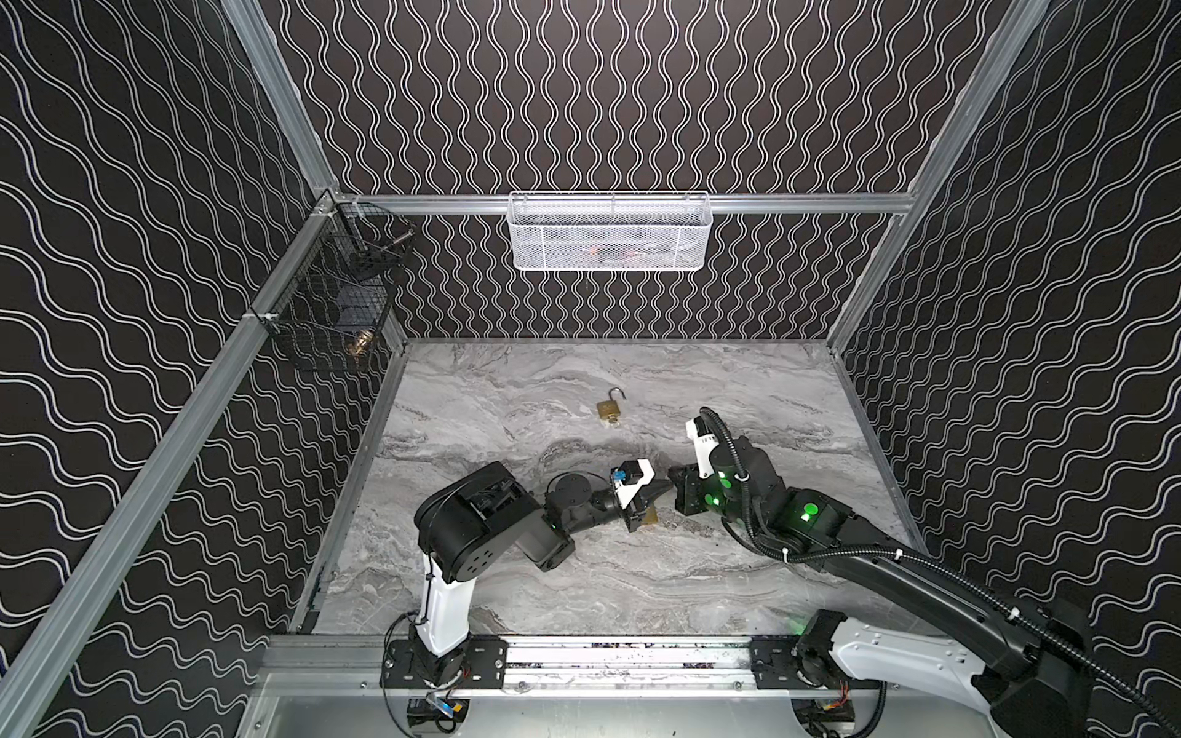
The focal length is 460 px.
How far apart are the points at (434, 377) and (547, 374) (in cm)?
28.3
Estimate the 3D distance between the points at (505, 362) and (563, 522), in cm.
58.1
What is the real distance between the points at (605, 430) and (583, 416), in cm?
6.5
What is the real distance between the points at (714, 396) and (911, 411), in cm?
40.6
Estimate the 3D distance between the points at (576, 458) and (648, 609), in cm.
33.9
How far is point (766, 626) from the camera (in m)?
0.805
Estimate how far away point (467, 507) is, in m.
0.538
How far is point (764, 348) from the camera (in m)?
1.218
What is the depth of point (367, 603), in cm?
82.4
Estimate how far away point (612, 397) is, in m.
1.110
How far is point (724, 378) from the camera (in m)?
1.155
